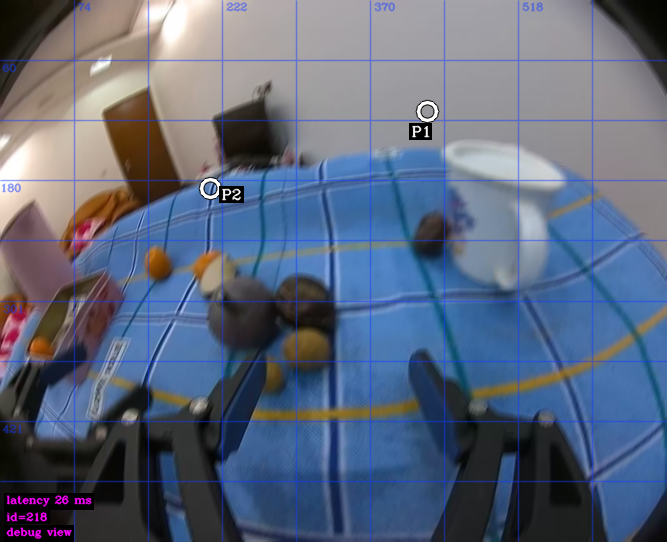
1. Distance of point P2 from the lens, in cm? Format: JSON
{"estimate_cm": 30.5}
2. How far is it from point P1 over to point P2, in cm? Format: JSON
{"estimate_cm": 105.1}
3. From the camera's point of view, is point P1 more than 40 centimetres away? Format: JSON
{"estimate": true}
